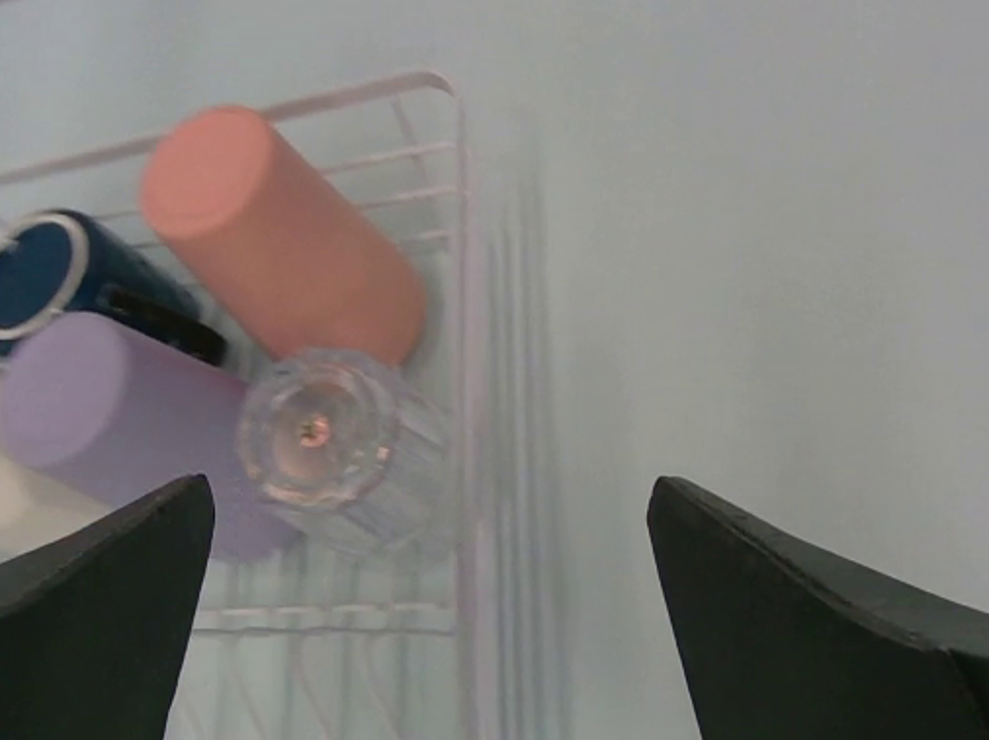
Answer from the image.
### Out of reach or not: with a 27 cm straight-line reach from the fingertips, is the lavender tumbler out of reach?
no

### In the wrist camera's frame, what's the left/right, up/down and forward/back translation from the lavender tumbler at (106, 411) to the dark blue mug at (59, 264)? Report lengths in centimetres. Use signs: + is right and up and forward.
[-6.7, 7.0, 10.2]

